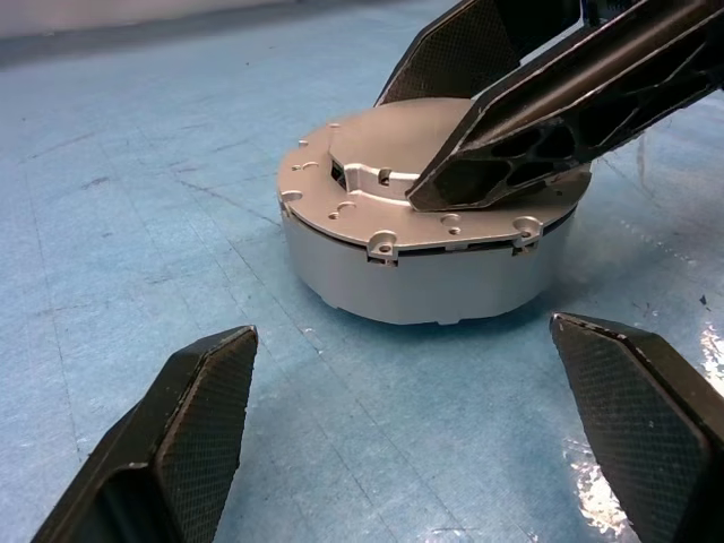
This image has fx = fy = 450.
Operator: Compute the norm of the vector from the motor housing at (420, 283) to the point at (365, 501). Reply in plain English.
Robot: Measured point to point, the motor housing at (420, 283) and the point at (365, 501) are 2.1 inches apart.
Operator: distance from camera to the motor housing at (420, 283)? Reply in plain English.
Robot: The camera's distance to the motor housing at (420, 283) comes out to 4.5 inches.
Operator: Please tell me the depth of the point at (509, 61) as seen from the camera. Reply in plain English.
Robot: In camera coordinates, the point at (509, 61) has a depth of 5.9 inches.
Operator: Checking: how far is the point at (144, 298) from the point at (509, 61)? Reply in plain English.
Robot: The estimated distance from the point at (509, 61) to the point at (144, 298) is 5.9 inches.
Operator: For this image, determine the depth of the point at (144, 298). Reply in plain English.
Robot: Relative to the camera, the point at (144, 298) sits at a depth of 6.0 inches.
